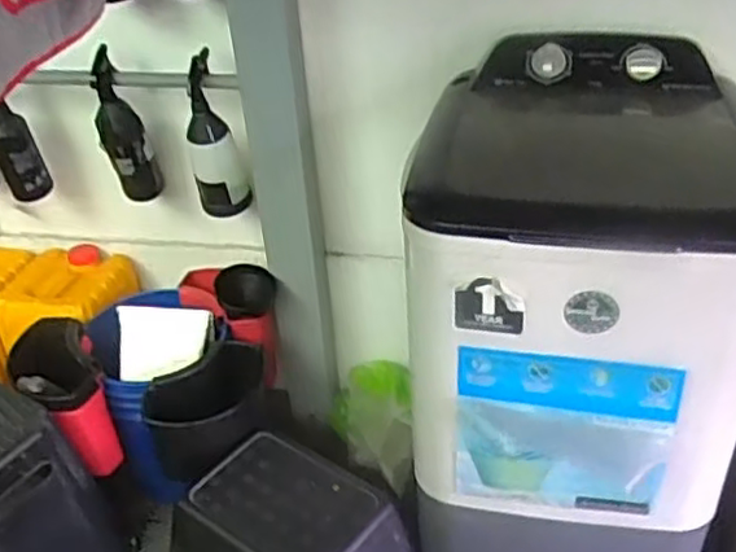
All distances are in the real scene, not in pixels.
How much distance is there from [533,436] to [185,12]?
85.9cm

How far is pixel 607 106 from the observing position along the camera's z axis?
1.238m

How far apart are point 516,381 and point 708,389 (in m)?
0.246

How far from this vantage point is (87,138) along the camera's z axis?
5.429 ft

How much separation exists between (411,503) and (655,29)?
3.003ft

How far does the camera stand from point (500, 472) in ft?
3.995

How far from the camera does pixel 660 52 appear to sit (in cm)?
122.4

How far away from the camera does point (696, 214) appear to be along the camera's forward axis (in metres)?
0.967

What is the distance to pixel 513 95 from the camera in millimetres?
1246

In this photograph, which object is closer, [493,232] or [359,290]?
[493,232]

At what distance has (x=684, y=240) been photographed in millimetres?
953

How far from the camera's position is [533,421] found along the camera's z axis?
3.754ft

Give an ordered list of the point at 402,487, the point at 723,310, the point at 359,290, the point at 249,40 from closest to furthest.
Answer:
the point at 723,310, the point at 249,40, the point at 402,487, the point at 359,290

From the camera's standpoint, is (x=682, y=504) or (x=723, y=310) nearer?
(x=723, y=310)

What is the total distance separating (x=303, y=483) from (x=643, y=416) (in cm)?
58.6

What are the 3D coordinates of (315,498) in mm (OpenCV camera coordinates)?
(-88, 375, 1369)

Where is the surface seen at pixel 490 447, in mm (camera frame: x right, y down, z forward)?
(181, 254, 1197)

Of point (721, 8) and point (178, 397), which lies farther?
point (178, 397)

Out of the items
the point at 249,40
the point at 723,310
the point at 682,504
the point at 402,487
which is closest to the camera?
the point at 723,310

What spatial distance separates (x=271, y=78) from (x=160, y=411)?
0.613 meters

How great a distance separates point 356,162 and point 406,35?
0.376 meters

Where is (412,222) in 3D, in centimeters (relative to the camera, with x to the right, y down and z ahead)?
(5.9, -6.9, 106.7)

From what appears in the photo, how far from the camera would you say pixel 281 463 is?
1441 mm
